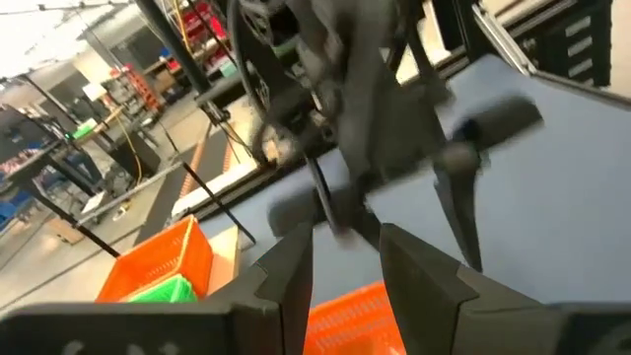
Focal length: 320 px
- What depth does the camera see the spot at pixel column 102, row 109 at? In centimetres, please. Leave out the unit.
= 398.6
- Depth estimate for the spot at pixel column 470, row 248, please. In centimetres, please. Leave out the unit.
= 21.2
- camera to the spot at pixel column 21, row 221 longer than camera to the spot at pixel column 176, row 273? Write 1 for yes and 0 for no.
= 1
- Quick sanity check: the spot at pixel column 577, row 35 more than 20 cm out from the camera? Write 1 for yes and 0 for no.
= 1
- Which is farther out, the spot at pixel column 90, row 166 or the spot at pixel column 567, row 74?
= spot at pixel column 90, row 166
